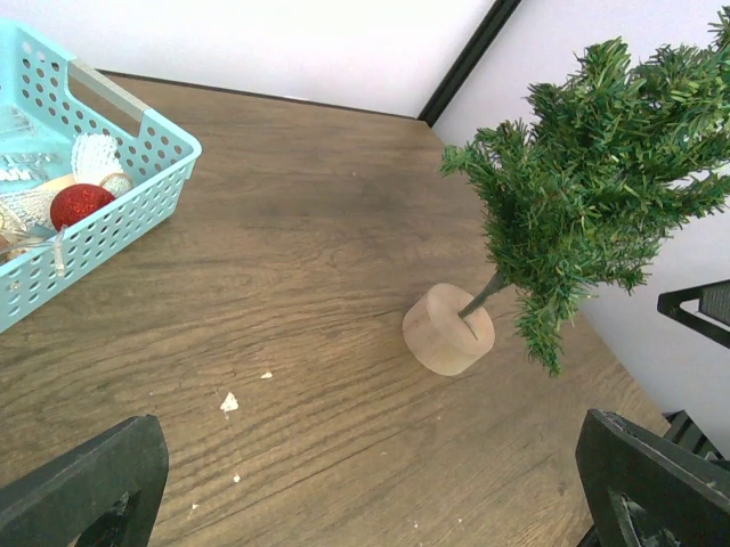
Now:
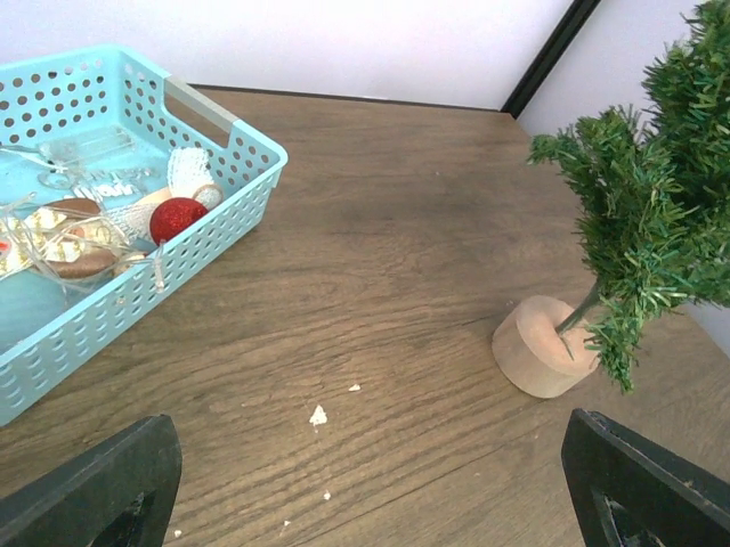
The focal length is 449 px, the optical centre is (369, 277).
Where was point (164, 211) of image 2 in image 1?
[67, 196]
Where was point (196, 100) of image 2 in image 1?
[104, 86]
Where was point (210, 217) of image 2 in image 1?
[117, 204]
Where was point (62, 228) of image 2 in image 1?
out of view
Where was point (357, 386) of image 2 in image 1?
[269, 374]
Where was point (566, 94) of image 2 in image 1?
[475, 106]
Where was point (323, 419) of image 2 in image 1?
[234, 406]
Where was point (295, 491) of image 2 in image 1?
[204, 475]
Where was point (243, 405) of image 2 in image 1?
[151, 393]
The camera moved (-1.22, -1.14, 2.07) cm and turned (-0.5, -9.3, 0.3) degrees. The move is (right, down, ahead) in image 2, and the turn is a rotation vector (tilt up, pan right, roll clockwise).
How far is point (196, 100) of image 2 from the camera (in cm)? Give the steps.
Same point in image 1: (104, 86)
Lens distortion: small
Corrected for the turn = (104, 86) rotated by (0.5, 9.3, -0.3) degrees = (193, 97)
Shift in x = 193 - 196 = -3 px, too small to triangulate
Estimated depth ≈ 40.8 cm
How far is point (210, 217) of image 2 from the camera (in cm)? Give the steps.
Same point in image 1: (117, 204)
Lens distortion: small
Corrected for the turn = (117, 204) rotated by (0.5, 9.3, -0.3) degrees = (205, 206)
Shift in y = 206 - 217 = -11 px
Pixels from centre = 206 - 277 = -71 px
Depth = (focal length * move down - pixels from centre * move ahead) / shift = (449 * (-1.14) - (-71) * 2.07) / (-11) = (-511.86 - (-146.97)) / (-11) = -364.89 / (-11) = 33.2 cm
